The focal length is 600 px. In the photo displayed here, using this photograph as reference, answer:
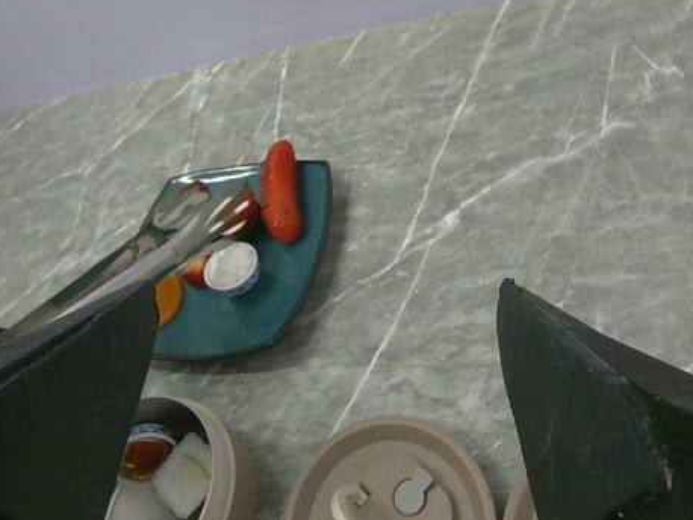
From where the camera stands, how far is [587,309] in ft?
1.187

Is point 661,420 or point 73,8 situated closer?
point 661,420

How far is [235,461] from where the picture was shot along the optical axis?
1.118 feet

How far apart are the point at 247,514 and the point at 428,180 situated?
0.269 meters

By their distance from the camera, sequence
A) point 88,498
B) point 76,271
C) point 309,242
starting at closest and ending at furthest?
point 88,498 → point 309,242 → point 76,271

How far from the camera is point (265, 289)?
1.459ft

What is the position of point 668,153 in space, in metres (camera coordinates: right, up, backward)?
(0.222, 0.074, -0.405)

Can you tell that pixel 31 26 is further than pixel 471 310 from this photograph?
Yes

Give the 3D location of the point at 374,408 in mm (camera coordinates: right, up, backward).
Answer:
(17, -92, -375)

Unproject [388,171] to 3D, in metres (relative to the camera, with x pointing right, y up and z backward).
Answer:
(0.034, 0.073, -0.488)

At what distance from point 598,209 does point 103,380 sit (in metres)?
0.358

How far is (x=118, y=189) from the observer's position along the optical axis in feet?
1.999

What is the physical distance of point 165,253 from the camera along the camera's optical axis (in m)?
0.382

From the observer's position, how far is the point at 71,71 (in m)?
0.755

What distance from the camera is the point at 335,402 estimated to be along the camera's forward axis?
38.6cm

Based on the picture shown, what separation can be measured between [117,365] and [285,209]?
0.333 m

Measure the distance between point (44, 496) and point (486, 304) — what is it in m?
0.321

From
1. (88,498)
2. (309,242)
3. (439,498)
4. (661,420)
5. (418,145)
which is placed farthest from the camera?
(418,145)

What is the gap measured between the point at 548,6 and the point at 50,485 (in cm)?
56.9

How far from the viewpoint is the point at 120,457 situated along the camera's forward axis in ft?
0.426

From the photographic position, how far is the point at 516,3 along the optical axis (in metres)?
0.559

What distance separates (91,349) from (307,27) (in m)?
0.591

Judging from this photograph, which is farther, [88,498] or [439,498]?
[439,498]
